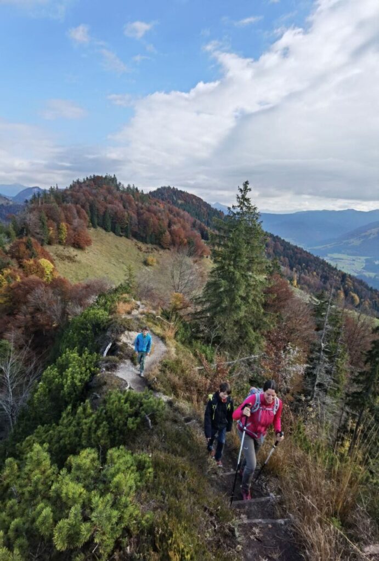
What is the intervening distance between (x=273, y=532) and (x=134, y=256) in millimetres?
71245

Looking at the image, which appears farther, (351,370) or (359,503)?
(351,370)

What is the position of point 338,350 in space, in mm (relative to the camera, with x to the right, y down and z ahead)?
(12501, 5906, 22750)

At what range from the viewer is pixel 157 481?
147 inches

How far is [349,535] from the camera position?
3.25 m

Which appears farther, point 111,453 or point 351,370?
point 351,370

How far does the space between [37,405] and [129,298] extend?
32.8 feet

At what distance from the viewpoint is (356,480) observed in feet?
12.7

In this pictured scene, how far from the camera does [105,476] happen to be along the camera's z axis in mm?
3277

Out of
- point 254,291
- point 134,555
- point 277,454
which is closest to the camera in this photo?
point 134,555

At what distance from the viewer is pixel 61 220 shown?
61344 millimetres

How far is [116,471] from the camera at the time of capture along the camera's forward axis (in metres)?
3.26

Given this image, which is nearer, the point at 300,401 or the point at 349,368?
the point at 300,401

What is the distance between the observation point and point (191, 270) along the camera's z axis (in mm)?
40250

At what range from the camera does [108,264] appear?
205ft

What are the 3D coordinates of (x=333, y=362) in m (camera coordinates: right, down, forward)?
(11.47, 6.52, 21.59)

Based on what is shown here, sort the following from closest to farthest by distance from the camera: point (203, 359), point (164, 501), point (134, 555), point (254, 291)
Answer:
point (134, 555) → point (164, 501) → point (203, 359) → point (254, 291)

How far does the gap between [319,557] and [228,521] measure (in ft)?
3.66

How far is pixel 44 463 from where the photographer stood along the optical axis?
3.34 metres

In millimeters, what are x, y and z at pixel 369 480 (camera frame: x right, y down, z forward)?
(2496, 2766, 3756)

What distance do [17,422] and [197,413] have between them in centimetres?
555

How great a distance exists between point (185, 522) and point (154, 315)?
1268 cm

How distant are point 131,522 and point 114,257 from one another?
68393 millimetres
